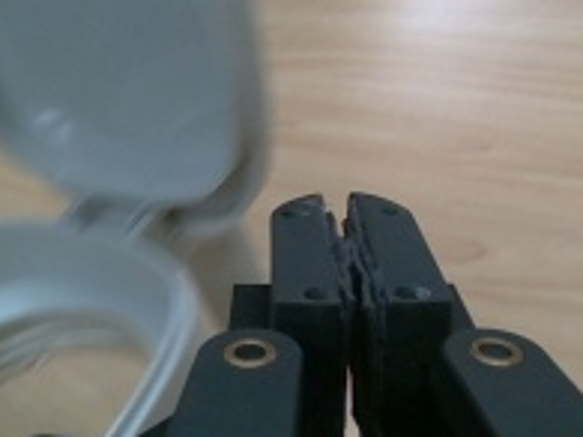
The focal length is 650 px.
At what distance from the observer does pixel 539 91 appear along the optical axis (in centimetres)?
31.3

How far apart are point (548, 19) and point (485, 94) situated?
0.275 ft

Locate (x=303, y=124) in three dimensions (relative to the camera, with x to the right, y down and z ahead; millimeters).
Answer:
(6, -48, 333)

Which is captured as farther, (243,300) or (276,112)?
(276,112)

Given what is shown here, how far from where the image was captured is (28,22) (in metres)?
0.160

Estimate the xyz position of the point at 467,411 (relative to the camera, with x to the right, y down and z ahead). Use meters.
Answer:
(0.018, 0.019, 0.066)

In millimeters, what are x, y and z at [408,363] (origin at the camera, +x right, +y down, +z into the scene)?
(14, 18, 79)

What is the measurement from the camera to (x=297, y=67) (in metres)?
0.381

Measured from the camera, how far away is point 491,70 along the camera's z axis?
0.336m

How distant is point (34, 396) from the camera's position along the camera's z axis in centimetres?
23.3

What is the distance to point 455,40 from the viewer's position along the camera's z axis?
367 mm

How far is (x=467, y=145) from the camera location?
292mm

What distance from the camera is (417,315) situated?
0.078 m

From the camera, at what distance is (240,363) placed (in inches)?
2.78

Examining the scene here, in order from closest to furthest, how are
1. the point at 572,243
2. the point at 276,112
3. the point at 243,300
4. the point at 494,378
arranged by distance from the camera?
the point at 494,378 < the point at 243,300 < the point at 572,243 < the point at 276,112

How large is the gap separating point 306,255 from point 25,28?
0.366ft

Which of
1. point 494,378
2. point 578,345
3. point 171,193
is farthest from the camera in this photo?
point 578,345

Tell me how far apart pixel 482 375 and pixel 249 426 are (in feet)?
0.083

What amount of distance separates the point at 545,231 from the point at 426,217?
0.148 feet

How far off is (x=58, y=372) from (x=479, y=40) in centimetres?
27.5

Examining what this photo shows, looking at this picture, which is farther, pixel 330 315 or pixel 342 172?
pixel 342 172

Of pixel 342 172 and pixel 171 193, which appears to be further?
pixel 342 172
